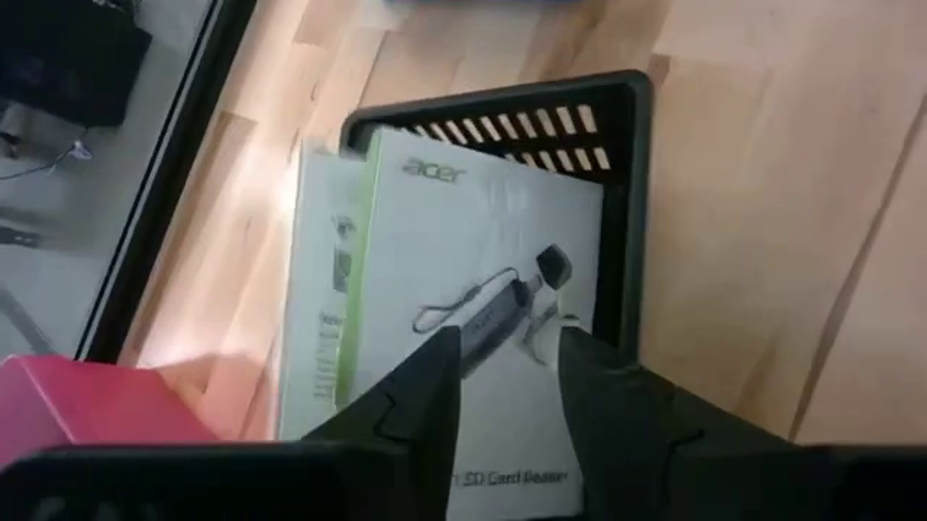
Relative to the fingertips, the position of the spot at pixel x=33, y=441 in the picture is lower.
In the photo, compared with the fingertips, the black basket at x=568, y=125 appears higher.
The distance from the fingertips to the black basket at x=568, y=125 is 80 mm.
